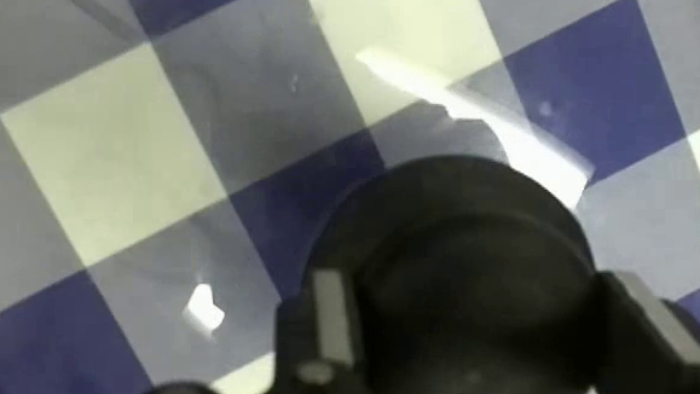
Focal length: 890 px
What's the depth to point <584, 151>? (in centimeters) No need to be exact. 25
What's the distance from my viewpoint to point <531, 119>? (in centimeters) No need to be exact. 24
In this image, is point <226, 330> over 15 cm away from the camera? Yep
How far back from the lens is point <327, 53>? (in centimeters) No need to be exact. 23
